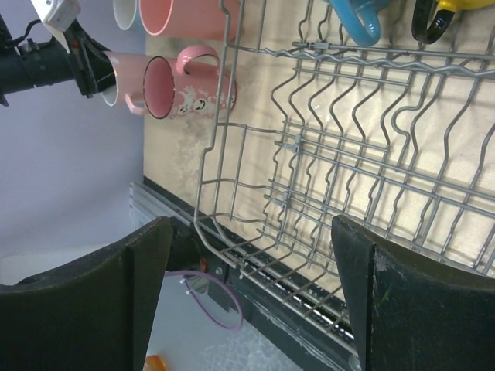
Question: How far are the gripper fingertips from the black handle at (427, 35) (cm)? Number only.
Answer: 23.9

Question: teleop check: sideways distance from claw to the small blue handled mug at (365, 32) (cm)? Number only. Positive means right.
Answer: 10.7

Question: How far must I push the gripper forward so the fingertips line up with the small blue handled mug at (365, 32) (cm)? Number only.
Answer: 20.8

